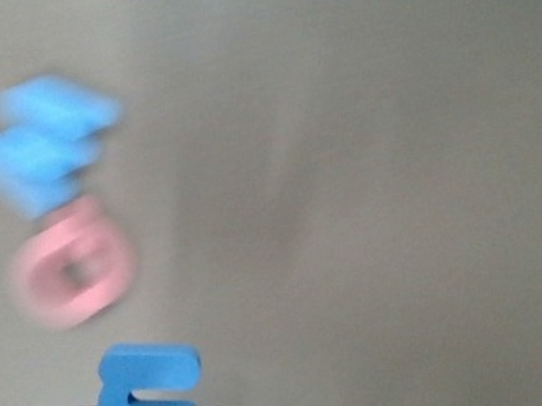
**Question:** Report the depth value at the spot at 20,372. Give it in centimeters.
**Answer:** 21.6 cm.

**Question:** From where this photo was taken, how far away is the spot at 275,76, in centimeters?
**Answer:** 20.9 cm.

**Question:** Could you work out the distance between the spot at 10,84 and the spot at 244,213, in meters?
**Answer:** 0.091 m.

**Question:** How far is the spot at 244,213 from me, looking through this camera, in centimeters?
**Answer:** 21.3 cm.

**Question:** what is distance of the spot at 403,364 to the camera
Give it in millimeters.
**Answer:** 219 mm.

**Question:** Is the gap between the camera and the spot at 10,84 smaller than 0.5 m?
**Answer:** Yep.

